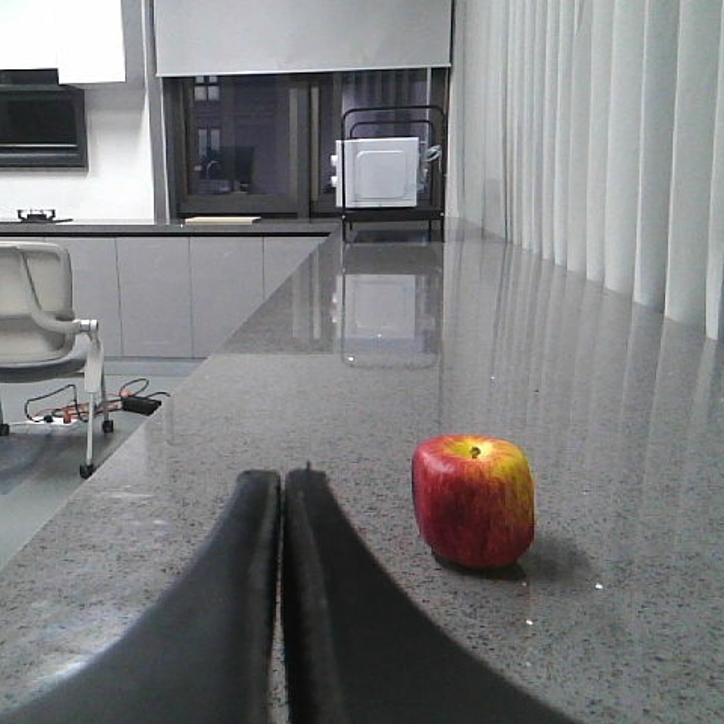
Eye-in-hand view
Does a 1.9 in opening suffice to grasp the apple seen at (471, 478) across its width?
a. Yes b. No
b
